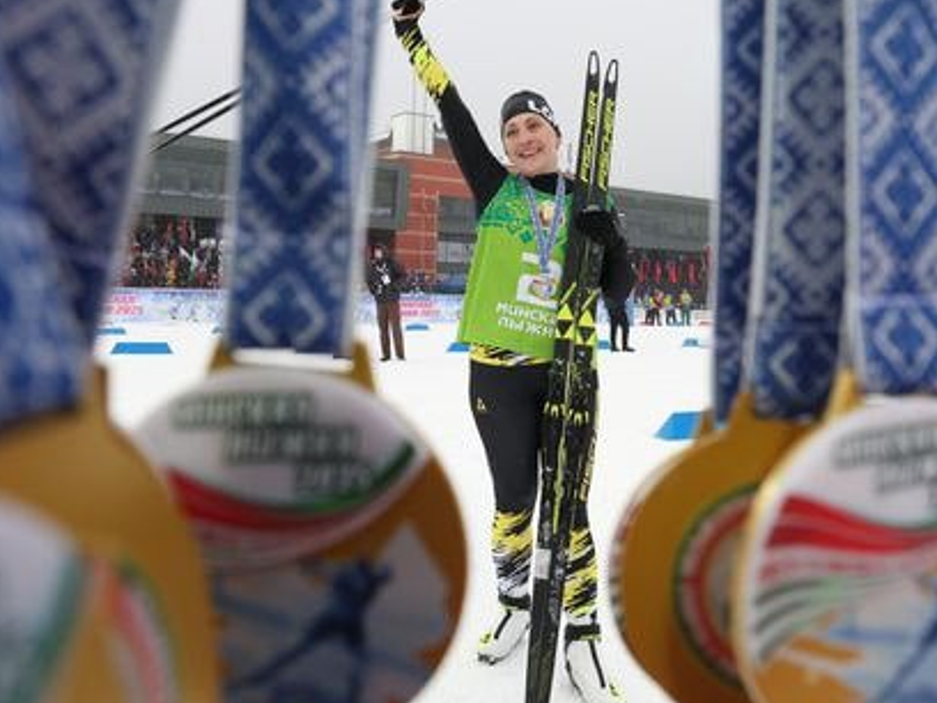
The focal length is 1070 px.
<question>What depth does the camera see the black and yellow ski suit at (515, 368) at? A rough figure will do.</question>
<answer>about 290 cm</answer>
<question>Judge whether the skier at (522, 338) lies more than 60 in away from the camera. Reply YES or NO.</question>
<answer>YES</answer>
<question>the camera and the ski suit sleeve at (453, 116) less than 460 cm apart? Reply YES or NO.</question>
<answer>YES</answer>
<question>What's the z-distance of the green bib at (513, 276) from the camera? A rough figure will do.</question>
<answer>about 290 cm</answer>
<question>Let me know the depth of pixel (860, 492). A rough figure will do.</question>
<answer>about 94 cm</answer>
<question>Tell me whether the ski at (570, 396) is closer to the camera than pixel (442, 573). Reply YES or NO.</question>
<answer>NO</answer>
